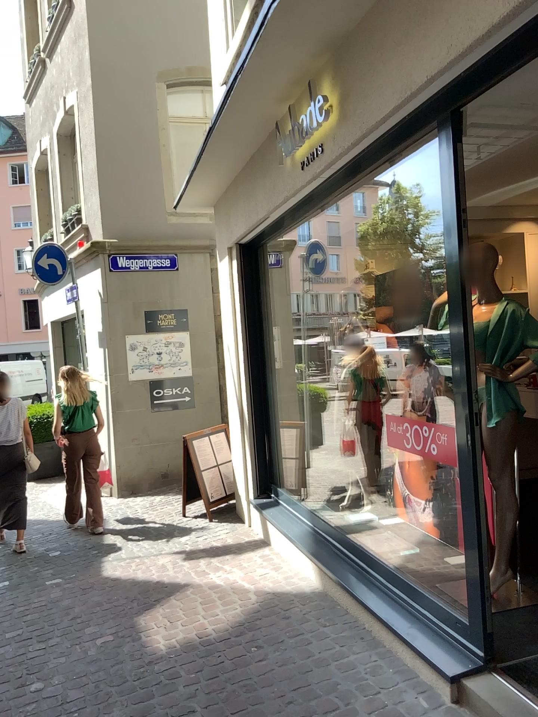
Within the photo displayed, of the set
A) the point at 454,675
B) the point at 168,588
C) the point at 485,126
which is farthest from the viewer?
the point at 168,588

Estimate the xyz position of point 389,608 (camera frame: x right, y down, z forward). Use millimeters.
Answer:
(580, 1221, 2906)

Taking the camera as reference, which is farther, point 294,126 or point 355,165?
point 294,126

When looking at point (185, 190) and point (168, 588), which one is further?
point (185, 190)

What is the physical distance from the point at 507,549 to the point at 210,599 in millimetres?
1771

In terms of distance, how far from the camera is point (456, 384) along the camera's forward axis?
237 cm

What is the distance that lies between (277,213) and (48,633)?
9.53 feet

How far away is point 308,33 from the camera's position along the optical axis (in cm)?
265

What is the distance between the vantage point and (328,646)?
288cm

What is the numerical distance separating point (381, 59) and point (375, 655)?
2.60m

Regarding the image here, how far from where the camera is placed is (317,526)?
13.6ft

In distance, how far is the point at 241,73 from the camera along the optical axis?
299 centimetres

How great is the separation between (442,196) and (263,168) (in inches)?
79.9

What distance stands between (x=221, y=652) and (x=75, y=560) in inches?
91.2

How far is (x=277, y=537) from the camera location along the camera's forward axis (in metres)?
4.58

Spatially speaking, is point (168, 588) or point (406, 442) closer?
point (406, 442)

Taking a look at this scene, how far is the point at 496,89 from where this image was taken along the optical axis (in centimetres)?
220

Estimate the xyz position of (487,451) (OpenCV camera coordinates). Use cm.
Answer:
(106, 46, 293)

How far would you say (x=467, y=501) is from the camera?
2.37 meters

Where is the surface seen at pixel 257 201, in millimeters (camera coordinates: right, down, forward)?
(-89, -1119, 4328)

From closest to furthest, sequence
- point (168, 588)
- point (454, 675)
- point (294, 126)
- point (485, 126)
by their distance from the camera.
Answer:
1. point (454, 675)
2. point (485, 126)
3. point (294, 126)
4. point (168, 588)

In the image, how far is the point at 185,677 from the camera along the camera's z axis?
109 inches

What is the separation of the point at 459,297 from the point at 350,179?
1.07 metres
